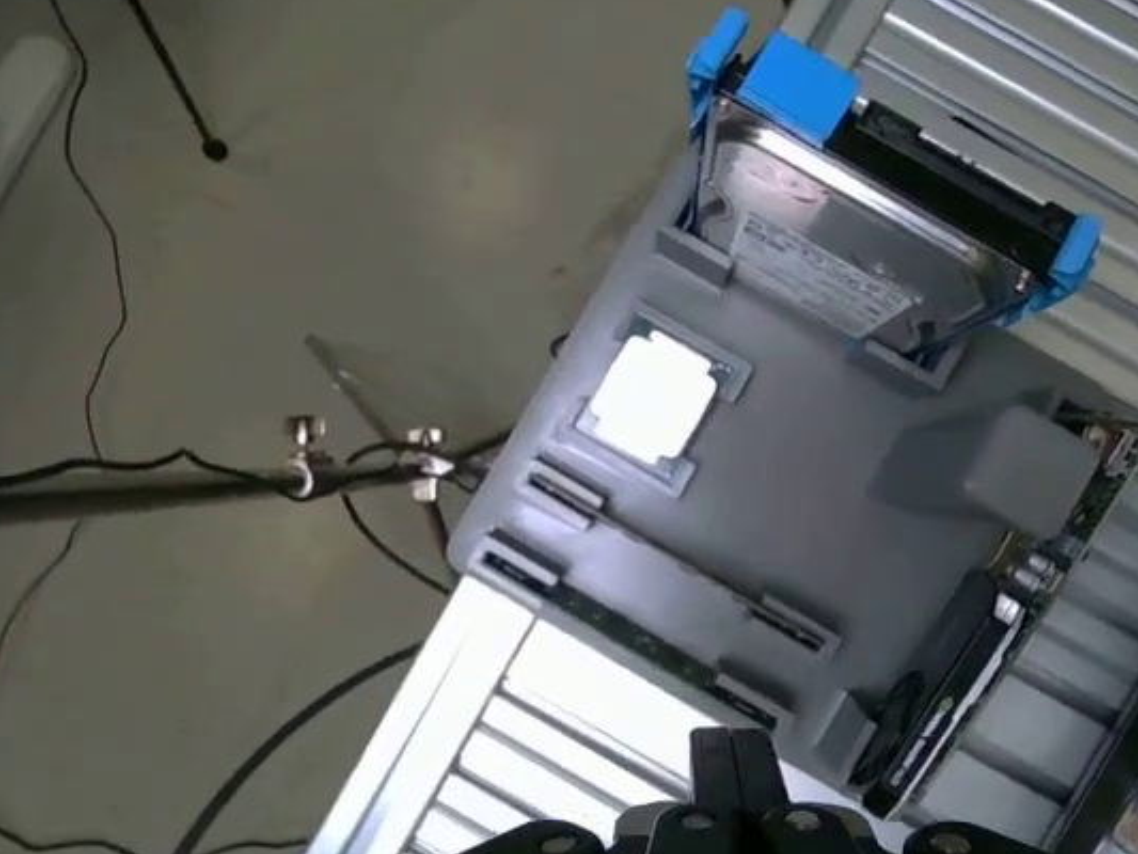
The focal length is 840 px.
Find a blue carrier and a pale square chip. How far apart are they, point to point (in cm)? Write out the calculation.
Blue carrier: at (782, 75), depth ~ 21.0 cm
Pale square chip: at (654, 398), depth ~ 34.8 cm
Gap in the image plane ~ 8.2 cm
Depth gap = 34.8 - 21.0 = 13.8 cm
Total distance = sqrt(gap in the image plane**2 + depth gap**2) = sqrt(8.2**2 + 13.8**2) = 16.1 cm
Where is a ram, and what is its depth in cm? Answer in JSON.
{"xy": [633, 633], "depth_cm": 34.8}
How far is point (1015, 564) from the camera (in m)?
0.295
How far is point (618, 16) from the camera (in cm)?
123.4
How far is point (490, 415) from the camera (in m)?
1.207
